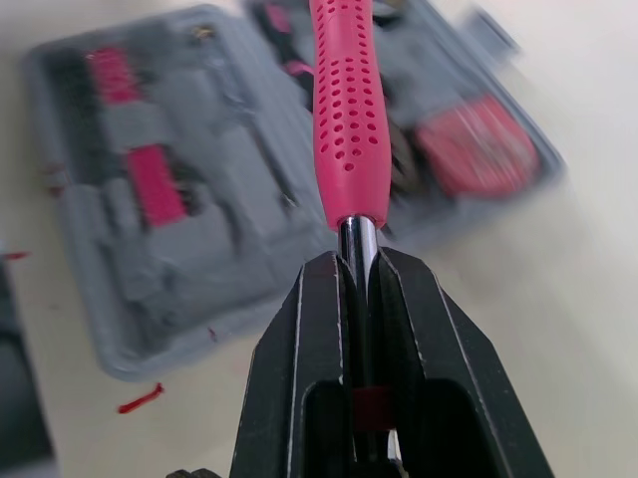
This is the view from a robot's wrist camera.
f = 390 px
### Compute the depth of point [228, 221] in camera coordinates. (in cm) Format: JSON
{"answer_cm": 18.2}

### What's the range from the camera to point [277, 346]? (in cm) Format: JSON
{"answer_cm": 6.4}

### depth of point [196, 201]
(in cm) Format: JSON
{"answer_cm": 18.6}

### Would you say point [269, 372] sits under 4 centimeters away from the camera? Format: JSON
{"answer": false}

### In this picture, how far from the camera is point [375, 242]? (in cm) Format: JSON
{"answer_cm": 9.4}

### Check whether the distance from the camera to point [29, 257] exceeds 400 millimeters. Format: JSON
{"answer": false}

